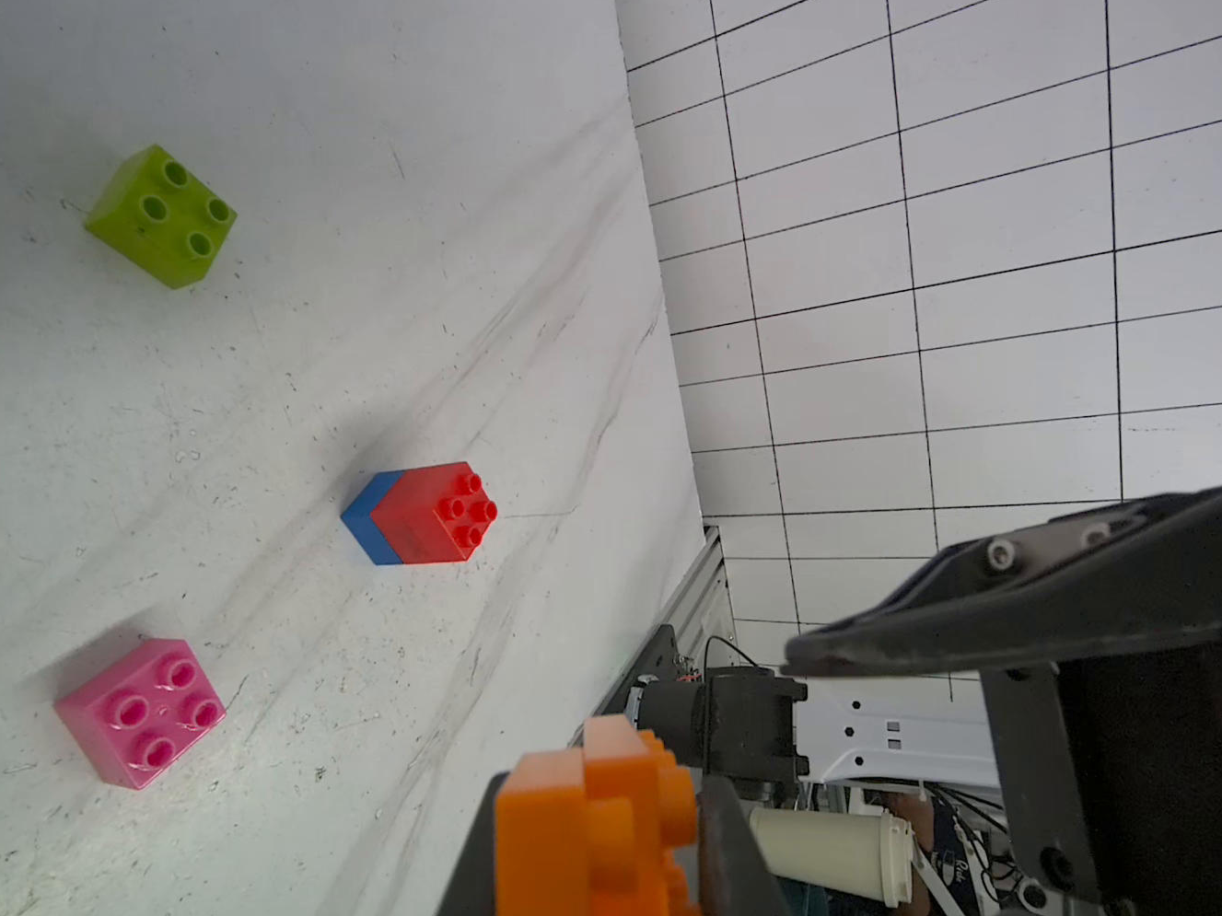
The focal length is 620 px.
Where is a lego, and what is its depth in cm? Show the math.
Position in the image: (148, 708)
Endpoints: (112, 665), (178, 758)
Size in the image = sqrt((178 - 112)**2 + (758 - 665)**2) = 114 px
Real size ~ 3.5 cm
Distance = focal length * real size / size in the image = 620 * 3.5 / 114 = 19.0 cm
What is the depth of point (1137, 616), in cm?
10.0
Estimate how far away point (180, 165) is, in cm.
22.0
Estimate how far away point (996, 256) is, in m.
0.603
